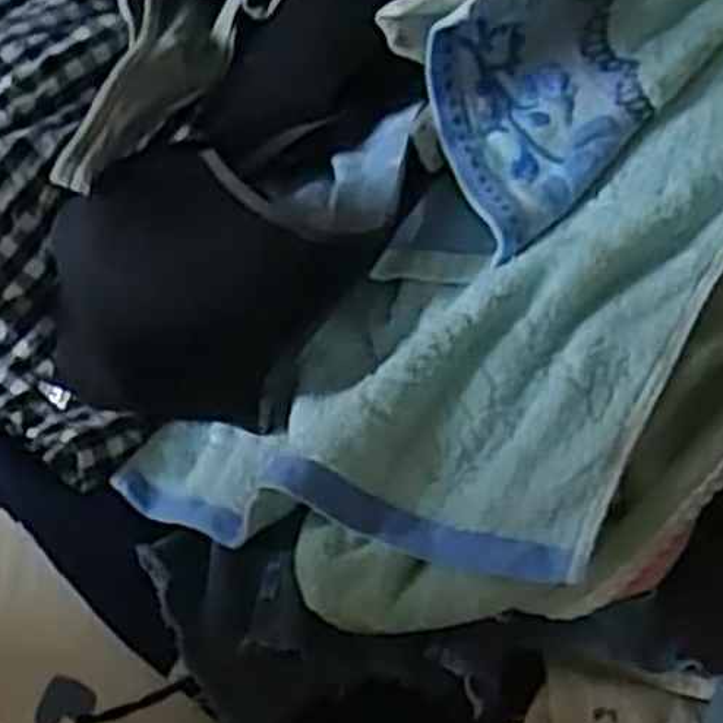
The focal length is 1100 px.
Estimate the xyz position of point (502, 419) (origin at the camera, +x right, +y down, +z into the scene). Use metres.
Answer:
(0.064, 0.027, 0.494)

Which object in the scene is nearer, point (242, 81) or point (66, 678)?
point (66, 678)

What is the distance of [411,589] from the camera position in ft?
1.571

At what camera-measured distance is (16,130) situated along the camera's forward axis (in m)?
0.623

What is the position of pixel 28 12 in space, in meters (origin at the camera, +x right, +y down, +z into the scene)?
(-0.205, -0.212, 0.708)

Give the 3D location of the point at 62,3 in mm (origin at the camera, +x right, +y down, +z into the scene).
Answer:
(-184, -218, 709)

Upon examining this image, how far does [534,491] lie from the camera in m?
0.471

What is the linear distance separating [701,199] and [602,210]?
0.046m

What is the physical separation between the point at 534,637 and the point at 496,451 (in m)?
0.101

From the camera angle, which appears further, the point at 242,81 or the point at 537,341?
the point at 242,81

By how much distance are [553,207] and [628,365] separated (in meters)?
0.102

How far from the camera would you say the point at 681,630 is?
502 millimetres

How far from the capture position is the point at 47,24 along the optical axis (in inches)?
27.23

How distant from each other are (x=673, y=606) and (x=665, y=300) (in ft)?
0.467

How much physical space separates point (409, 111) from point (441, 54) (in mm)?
39

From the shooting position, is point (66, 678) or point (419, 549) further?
point (66, 678)

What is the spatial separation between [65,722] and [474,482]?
0.242 meters

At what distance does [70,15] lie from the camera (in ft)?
2.301

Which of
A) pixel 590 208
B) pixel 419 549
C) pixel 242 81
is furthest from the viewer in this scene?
pixel 242 81

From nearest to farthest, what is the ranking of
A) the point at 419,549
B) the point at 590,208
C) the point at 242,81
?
the point at 419,549 → the point at 590,208 → the point at 242,81

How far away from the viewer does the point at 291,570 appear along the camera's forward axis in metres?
0.512

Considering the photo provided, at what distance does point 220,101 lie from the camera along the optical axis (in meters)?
0.654

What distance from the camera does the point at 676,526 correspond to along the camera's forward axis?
469 mm
